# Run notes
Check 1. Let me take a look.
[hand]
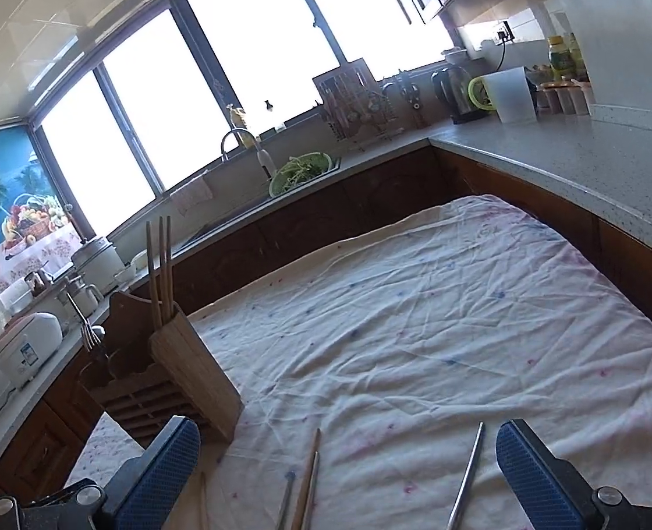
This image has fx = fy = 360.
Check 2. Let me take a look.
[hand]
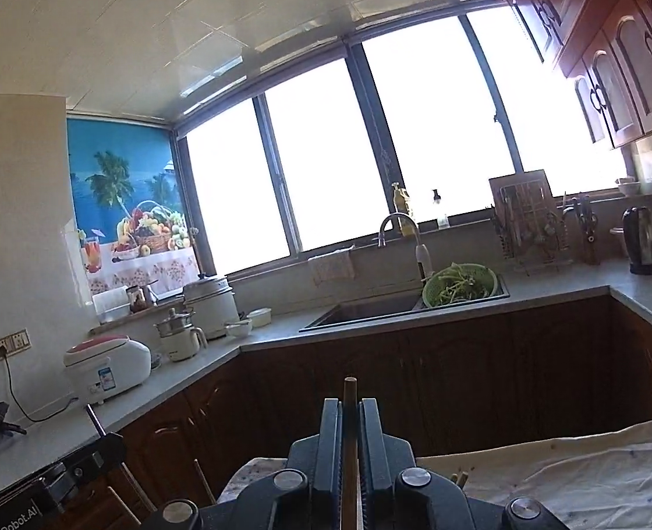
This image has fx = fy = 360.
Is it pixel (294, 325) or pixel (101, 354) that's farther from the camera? pixel (294, 325)
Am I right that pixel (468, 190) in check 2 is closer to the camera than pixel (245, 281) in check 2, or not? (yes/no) yes
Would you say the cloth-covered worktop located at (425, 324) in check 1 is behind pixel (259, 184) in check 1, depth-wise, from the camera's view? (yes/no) no
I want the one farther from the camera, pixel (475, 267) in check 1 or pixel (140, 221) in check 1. pixel (140, 221) in check 1
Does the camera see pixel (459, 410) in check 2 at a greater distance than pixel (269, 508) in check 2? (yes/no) yes
